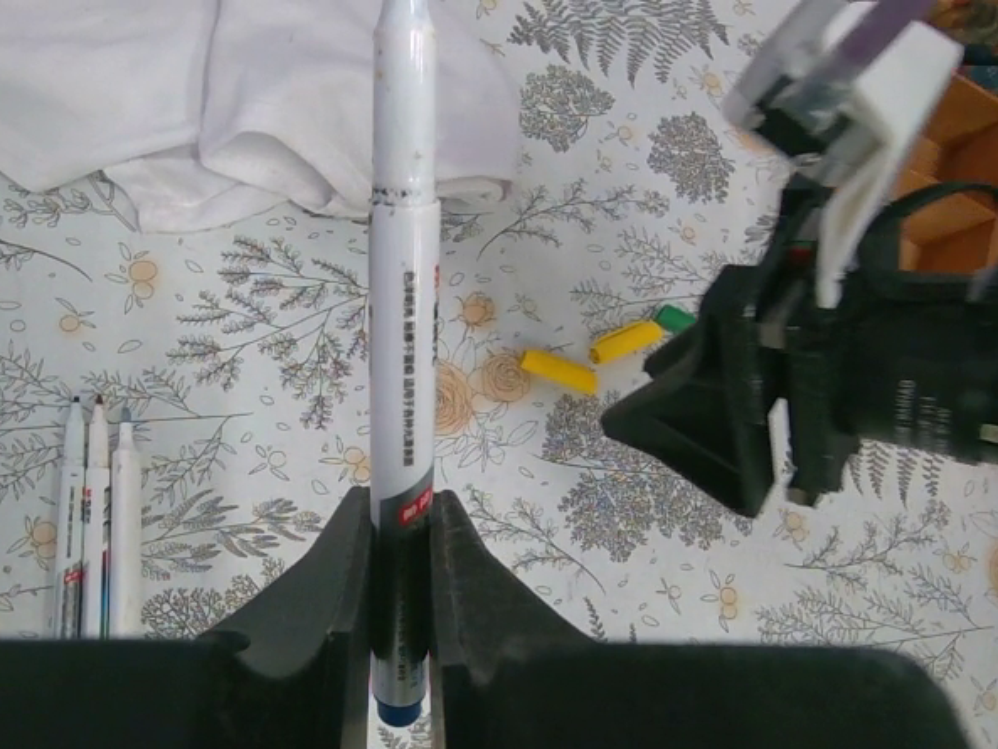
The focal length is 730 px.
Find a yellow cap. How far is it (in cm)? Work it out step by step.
Location: (544, 366)
Edges: (522, 356), (596, 384)
Size in pixels = √((596 − 522)² + (384 − 356)²) = 79 px
Actual size ≈ 4.2 cm
Distance = focal length × actual size / size in pixels = 730 × 4.2 / 79 = 38.8 cm
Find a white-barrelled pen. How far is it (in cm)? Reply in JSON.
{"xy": [404, 226], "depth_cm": 9.4}
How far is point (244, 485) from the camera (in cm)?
34.0
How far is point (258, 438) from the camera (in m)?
0.35
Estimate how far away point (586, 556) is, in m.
0.37
